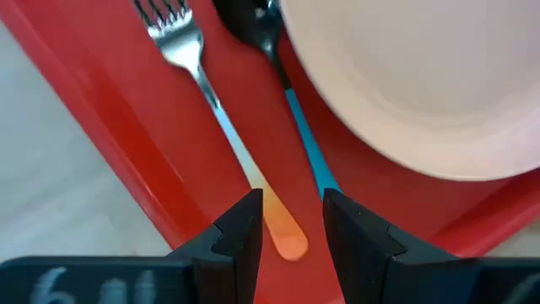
Image vertical correction to aim the jaws at the orange-handled fork at pixel column 190, row 62 = Up
the blue-handled spoon at pixel column 305, row 138 L/R of the gripper = Right
side offset from the jaws to the orange-handled fork at pixel column 190, row 62 = Left: 5.7cm
gripper advance to level with the blue-handled spoon at pixel column 305, row 138 = 7.1cm
wrist image vertical delta from the tool axis to the blue-handled spoon at pixel column 305, row 138 = Up: 0.5cm
TCP approach distance the orange-handled fork at pixel column 190, row 62 = 6.6cm
